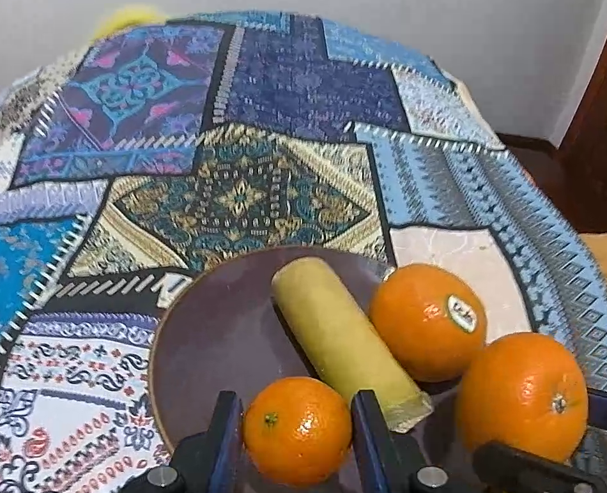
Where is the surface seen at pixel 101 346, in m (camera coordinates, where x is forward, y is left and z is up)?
(0.183, 0.106, -0.050)

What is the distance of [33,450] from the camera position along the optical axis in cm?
13.7

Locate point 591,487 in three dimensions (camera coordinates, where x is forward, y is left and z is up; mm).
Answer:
(81, -92, -71)

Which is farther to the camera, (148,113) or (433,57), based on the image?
(433,57)

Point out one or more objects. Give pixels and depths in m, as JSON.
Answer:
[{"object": "dark purple plate", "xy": [209, 357], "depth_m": 0.185}, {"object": "large orange", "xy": [522, 396], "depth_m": 0.125}, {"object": "stickered orange", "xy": [428, 322], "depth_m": 0.179}, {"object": "small mandarin", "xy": [297, 431], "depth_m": 0.095}]

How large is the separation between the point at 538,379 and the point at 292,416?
0.100m

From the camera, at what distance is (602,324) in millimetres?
228

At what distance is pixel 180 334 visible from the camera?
18.5 cm

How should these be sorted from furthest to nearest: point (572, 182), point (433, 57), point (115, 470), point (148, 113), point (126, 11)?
point (572, 182)
point (433, 57)
point (126, 11)
point (148, 113)
point (115, 470)

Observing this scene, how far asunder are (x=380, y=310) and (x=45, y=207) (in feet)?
0.966

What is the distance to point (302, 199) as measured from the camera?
0.302 m

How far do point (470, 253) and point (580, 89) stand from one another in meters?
2.090

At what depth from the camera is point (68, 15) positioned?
89.5cm

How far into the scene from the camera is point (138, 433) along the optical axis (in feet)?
0.519

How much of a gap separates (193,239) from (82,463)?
0.161 metres

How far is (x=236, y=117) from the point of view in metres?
0.354

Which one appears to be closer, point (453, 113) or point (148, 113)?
point (148, 113)

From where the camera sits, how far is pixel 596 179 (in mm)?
1607
